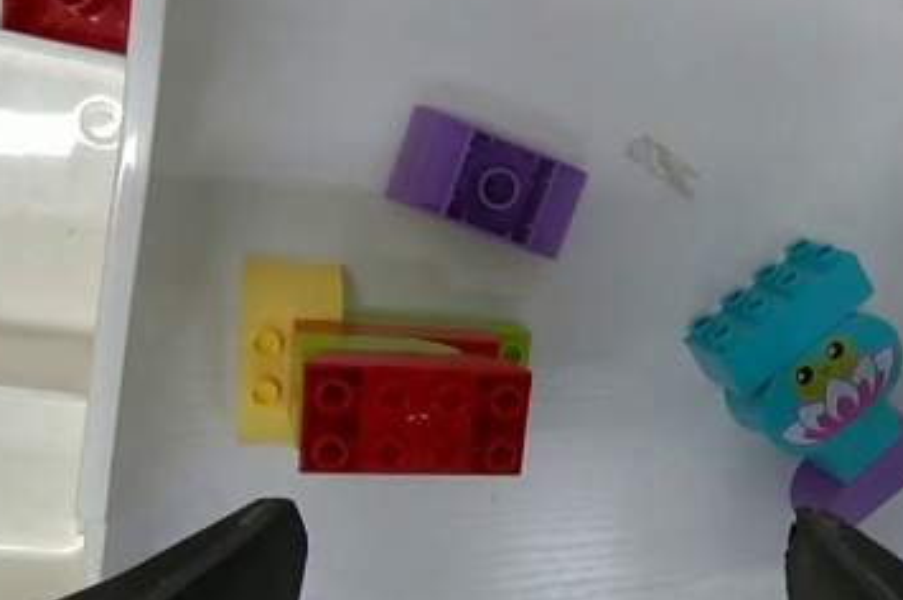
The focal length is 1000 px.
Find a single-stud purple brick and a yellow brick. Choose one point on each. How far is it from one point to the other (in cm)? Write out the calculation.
Single-stud purple brick: at (466, 176), depth ~ 32.1 cm
Yellow brick: at (286, 293), depth ~ 31.7 cm
Offset in the image plane ~ 6.8 cm
Depth offset = 32.1 - 31.7 = 0.4 cm
Total distance = sqrt(offset in the image plane**2 + depth offset**2) = sqrt(6.8**2 + 0.4**2) = 6.8 cm
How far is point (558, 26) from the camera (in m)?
0.34
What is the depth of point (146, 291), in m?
0.32
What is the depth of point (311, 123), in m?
0.32
